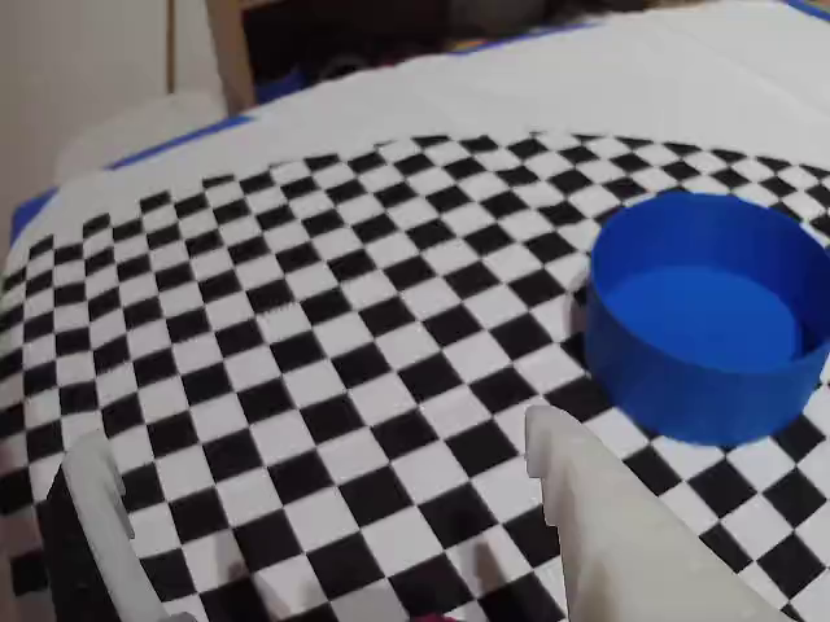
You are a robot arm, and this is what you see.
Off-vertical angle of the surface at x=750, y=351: 89°
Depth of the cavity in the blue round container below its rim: 39 mm
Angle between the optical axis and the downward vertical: 48°
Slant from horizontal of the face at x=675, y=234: 90°
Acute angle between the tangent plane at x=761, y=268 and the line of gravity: 1°
